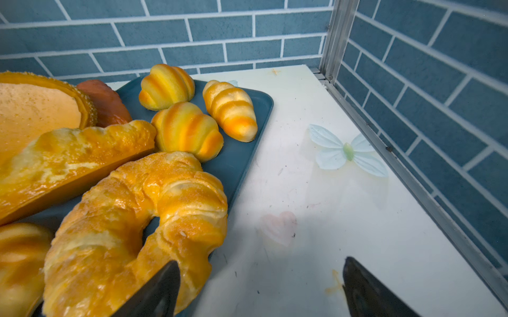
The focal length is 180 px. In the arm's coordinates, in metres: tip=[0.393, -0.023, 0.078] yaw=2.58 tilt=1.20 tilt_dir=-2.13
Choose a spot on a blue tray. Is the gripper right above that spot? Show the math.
Blue tray: pixel (228, 166)
Where the gripper would land: (257, 292)
Offset right in the image ≈ -0.035 m
Offset up in the image ≈ 0.119 m
Image right, in the arm's axes = (cos(yaw), sin(yaw)) = (cos(2.58), sin(2.58)) = (-0.846, 0.533)
Image up, in the arm's axes = (-sin(yaw), cos(yaw)) = (-0.533, -0.846)
Move = offset right × image right + offset up × image up = -0.035 × (-0.846, 0.533) + 0.119 × (-0.533, -0.846) = (-0.034, -0.119) m
Goal = tip + move = (0.393, -0.023) + (-0.034, -0.119) = (0.359, -0.142) m
Length of the move = √((-0.034)² + (-0.119)²) = 0.124 m
Lined up (within 0.02 m)? 0.124 ≥ 0.02, so no
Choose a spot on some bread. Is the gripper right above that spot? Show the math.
Bread: pixel (96, 273)
Where the gripper would land: (257, 292)
Offset right in the image ≈ -0.103 m
Offset up in the image ≈ 0.004 m
Image right, in the arm's axes = (cos(yaw), sin(yaw)) = (cos(2.58), sin(2.58)) = (-0.846, 0.533)
Image up, in the arm's axes = (-sin(yaw), cos(yaw)) = (-0.533, -0.846)
Move = offset right × image right + offset up × image up = -0.103 × (-0.846, 0.533) + 0.004 × (-0.533, -0.846) = (0.085, -0.058) m
Goal = tip + move = (0.393, -0.023) + (0.085, -0.058) = (0.478, -0.081) m
Length of the move = √(0.085² + (-0.058)²) = 0.103 m
Lined up (within 0.02 m)? 0.103 ≥ 0.02, so no
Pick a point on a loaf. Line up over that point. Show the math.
Loaf: pixel (187, 130)
Where the gripper would land: (257, 292)
Offset right in the image ≈ -0.076 m
Offset up in the image ≈ 0.134 m
Image right, in the arm's axes = (cos(yaw), sin(yaw)) = (cos(2.58), sin(2.58)) = (-0.846, 0.533)
Image up, in the arm's axes = (-sin(yaw), cos(yaw)) = (-0.533, -0.846)
Move = offset right × image right + offset up × image up = -0.076 × (-0.846, 0.533) + 0.134 × (-0.533, -0.846) = (-0.007, -0.154) m
Goal = tip + move = (0.393, -0.023) + (-0.007, -0.154) = (0.386, -0.177) m
Length of the move = √((-0.007)² + (-0.154)²) = 0.154 m
Lined up before moving (within 0.02 m)? 0.154 ≥ 0.02, so no
